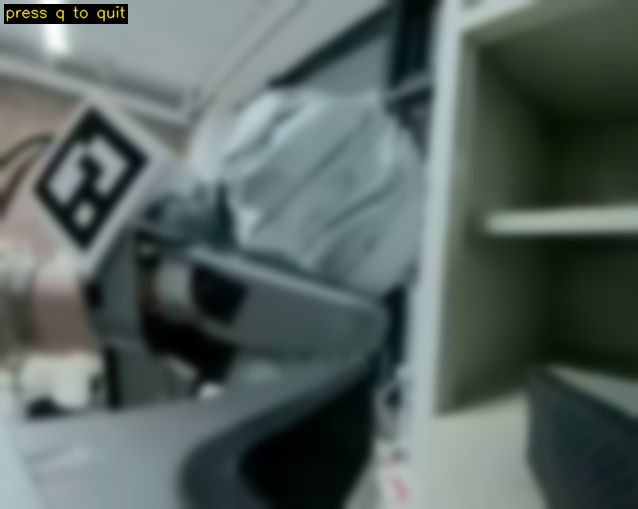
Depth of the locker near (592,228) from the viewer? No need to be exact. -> 9 inches
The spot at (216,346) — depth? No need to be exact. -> 7 inches
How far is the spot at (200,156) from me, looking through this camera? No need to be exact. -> 151 inches
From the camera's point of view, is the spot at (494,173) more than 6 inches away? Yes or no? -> Yes
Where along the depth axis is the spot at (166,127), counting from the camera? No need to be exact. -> 162 inches
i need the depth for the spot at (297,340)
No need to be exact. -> 5 inches
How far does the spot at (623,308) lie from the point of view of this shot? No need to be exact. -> 17 inches
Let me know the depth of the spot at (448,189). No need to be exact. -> 12 inches
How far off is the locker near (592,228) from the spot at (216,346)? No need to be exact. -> 12 inches
